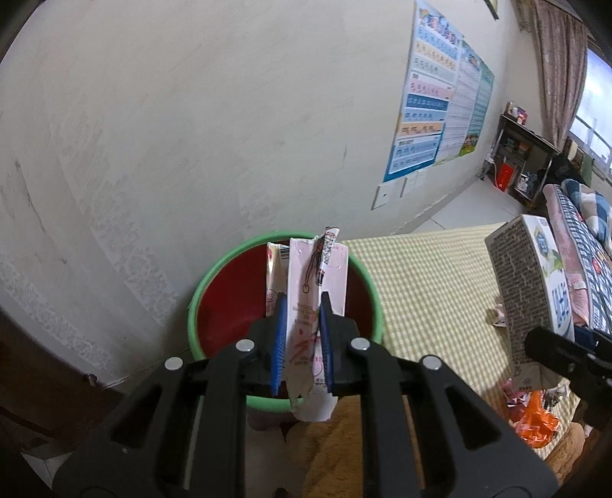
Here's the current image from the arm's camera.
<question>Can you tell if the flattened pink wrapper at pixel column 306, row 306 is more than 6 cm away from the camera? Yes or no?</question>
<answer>Yes.</answer>
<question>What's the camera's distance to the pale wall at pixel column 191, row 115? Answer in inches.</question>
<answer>Maybe 10.4 in.</answer>
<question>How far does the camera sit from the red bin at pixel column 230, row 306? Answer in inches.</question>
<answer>It's roughly 14.5 in from the lens.</answer>
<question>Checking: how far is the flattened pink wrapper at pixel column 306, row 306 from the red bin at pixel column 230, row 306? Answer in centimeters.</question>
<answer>Somewhere around 28.7 cm.</answer>
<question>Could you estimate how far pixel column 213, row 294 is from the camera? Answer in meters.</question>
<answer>It's roughly 0.321 m from the lens.</answer>
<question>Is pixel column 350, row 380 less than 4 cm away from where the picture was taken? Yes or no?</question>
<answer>No.</answer>
